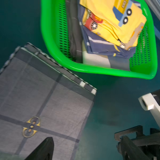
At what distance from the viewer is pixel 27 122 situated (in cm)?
20.3

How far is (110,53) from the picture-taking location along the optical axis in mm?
265

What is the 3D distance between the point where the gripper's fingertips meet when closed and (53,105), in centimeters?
15.2

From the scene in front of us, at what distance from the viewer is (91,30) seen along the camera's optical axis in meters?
0.238

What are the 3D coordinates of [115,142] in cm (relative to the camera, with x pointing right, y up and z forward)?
(12.3, -20.1, 29.5)

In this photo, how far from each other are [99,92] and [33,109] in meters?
0.186

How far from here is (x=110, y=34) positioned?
0.257 m

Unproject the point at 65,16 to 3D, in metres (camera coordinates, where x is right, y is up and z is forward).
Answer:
(-0.041, 0.167, 0.261)

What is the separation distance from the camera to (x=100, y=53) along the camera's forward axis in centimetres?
24.7

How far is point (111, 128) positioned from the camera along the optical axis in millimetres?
293

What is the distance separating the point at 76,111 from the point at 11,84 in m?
0.160

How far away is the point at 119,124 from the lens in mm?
310

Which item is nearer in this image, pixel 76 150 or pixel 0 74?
pixel 0 74

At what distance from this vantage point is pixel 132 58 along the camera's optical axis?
1.114 ft

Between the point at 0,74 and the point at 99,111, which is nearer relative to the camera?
the point at 0,74

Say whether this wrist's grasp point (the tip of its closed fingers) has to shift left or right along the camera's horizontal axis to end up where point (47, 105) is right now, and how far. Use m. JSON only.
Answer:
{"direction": "left", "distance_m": 0.086}

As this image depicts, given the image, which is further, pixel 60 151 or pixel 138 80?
pixel 138 80

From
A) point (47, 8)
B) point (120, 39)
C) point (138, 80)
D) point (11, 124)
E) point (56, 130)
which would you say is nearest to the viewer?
point (47, 8)

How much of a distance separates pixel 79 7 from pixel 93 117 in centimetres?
28.6

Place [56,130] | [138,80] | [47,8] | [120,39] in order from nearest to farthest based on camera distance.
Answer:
[47,8]
[56,130]
[120,39]
[138,80]

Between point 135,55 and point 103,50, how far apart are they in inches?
6.78

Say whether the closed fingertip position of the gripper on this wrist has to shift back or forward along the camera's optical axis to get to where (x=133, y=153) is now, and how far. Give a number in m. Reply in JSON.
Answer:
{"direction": "back", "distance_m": 0.034}

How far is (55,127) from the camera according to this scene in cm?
22.2

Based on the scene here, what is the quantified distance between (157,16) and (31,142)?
690mm

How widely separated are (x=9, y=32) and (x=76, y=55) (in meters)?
0.149

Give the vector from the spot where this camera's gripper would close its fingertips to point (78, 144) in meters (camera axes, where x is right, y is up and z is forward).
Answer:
(-0.013, -0.112, 0.147)

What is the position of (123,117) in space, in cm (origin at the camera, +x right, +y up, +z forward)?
(16.7, -13.3, 32.3)
